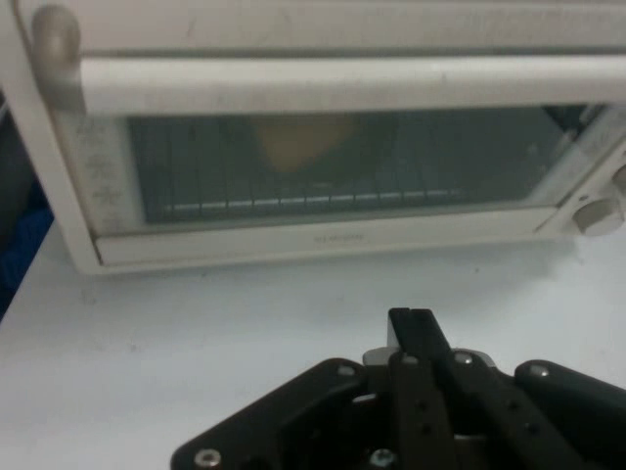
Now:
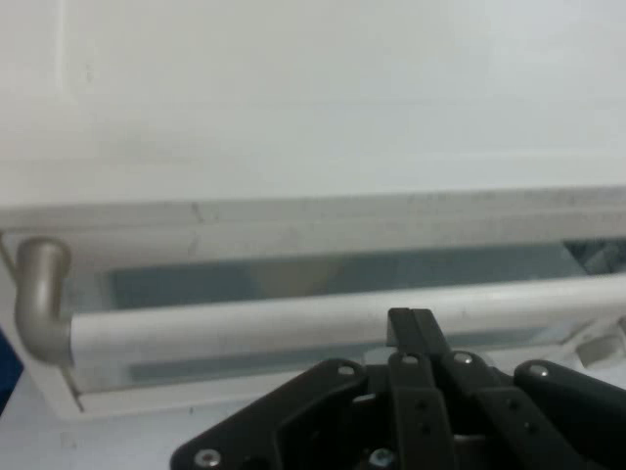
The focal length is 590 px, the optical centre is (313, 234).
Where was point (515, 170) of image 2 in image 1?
out of view
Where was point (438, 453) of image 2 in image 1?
on the gripper
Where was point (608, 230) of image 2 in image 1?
[591, 37]
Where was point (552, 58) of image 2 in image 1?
out of view
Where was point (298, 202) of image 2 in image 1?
out of view
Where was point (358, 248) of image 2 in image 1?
[349, 42]
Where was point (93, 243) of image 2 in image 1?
[99, 17]
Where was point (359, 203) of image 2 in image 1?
out of view
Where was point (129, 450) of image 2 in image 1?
[146, 307]
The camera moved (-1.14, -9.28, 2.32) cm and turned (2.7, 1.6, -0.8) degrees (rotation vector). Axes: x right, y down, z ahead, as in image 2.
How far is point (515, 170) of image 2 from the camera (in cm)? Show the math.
Same point in image 1: out of view, so can't triangulate
Depth ≈ 28.6 cm
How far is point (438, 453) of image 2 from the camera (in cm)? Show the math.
Same point in image 1: it moves with the camera, so can't triangulate
Depth ≈ 9.7 cm
